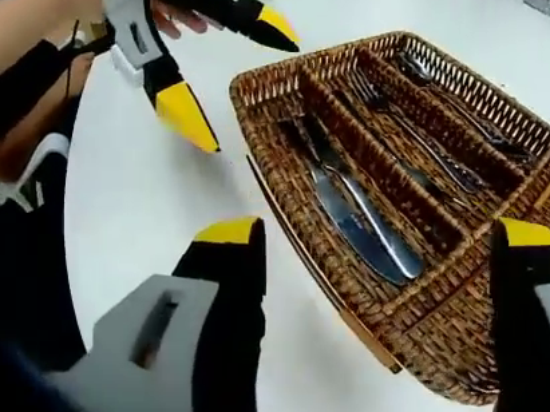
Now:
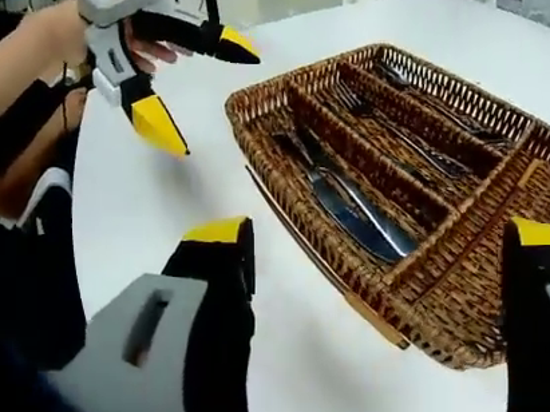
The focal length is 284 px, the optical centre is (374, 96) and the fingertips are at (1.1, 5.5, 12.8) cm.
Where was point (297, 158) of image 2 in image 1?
[303, 153]
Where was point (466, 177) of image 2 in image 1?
[482, 191]
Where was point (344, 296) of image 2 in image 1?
[339, 312]
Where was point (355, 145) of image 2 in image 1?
[367, 146]
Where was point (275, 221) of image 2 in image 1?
[272, 221]
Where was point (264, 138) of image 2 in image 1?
[269, 125]
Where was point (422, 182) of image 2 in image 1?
[436, 199]
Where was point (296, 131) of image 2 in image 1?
[304, 120]
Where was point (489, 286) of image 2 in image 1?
[491, 315]
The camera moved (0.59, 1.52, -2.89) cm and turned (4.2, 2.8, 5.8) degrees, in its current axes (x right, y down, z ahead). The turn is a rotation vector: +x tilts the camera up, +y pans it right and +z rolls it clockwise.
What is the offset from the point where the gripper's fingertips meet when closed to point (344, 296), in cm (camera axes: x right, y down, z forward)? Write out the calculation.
Same point in image 1: (339, 312)
Lens distortion: too large to triangulate
Estimated depth ≈ 17.2 cm
Right of the camera ≈ -2.2 cm
Down from the camera ≈ 14.9 cm
Offset = (right, down, depth) - fingertips = (-2.2, 14.9, 17.2) - (1.1, 5.5, 12.8) = (-3.3, 9.4, 4.4) cm
Is that point where the fingertips would close? no
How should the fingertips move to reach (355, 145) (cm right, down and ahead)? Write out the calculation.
Same point in image 1: (367, 146)
Lens distortion: small
Without the rotation = (367, 146) rotated by (-4.2, -2.8, -5.8) degrees = (359, 169)
Disparity in y = 169 - 145 = 24 px
Pixels from centre = 169 - 96 = 73 px
Depth = (focal length × move down - pixels from centre × move ahead) / disparity = (284 × 1.52 - 73 × (-2.89)) / 24 = (431.68 - (-210.97)) / 24 = 642.65 / 24 = 26.8 cm
Right of the camera = (x - centre x) × depth / focal length = (355 - 374) × 26.8 / 284 = -1.8 cm
Down from the camera = (y - centre y) × depth / focal length = (145 - 96) × 26.8 / 284 = 4.6 cm
Offset = (right, down, depth) - fingertips = (-1.8, 4.6, 26.8) - (1.1, 5.5, 12.8) = (-2.9, -0.9, 14.0) cm
Is that point where the fingertips would close? no
